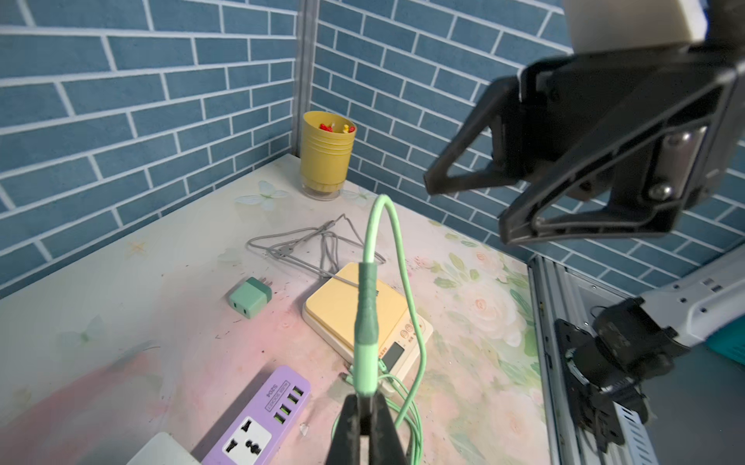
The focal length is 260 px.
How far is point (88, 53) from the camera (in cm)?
30.9
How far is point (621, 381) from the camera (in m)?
0.396
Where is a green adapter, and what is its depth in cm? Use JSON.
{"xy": [249, 297], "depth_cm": 37.3}
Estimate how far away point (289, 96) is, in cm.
66.8
